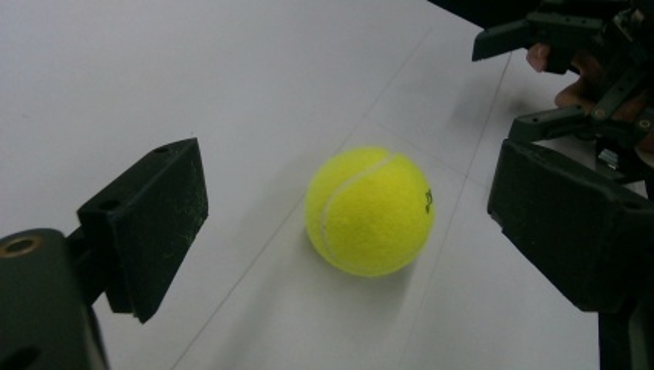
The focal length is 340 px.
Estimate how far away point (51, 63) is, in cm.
21.7
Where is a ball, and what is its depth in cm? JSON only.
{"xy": [370, 210], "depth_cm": 14.4}
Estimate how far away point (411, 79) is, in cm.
31.2
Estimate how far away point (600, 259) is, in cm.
6.4
